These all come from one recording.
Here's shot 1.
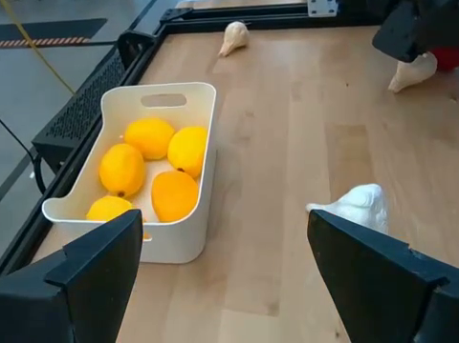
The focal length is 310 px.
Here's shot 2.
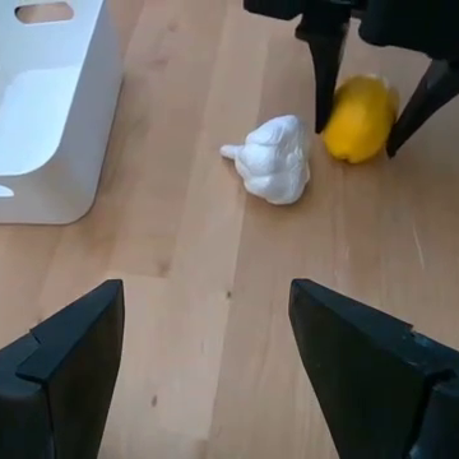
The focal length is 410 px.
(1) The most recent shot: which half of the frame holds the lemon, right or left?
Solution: Right.
